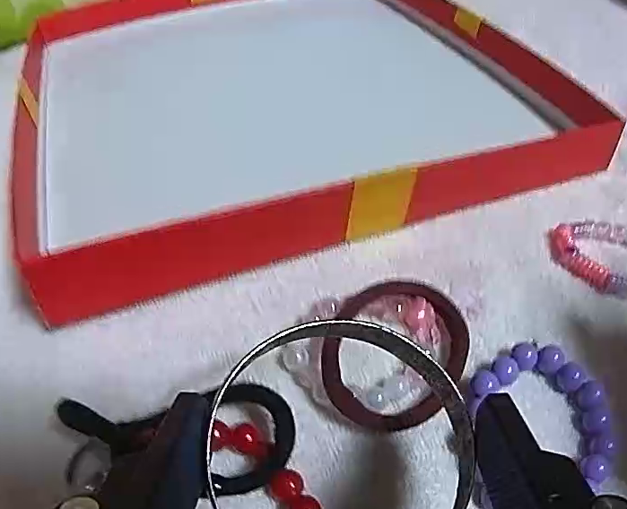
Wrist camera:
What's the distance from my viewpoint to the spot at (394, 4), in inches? 15.4 in
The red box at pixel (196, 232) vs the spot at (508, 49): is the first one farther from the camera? No
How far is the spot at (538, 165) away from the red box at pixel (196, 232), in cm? 14.6 cm
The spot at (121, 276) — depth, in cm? 17.3 cm
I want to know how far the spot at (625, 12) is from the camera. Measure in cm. 49.4 cm
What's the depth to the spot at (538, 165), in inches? 8.7 in
